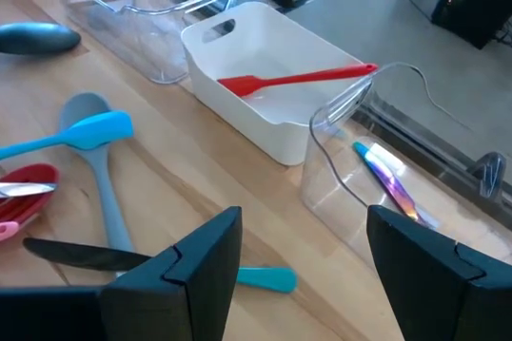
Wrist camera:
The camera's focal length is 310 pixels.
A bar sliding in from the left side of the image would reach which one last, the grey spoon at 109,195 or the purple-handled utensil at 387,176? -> The purple-handled utensil.
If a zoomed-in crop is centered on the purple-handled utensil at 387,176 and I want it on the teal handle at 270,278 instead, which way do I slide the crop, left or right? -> Left.
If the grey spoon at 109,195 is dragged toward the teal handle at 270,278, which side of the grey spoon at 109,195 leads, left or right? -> Right.
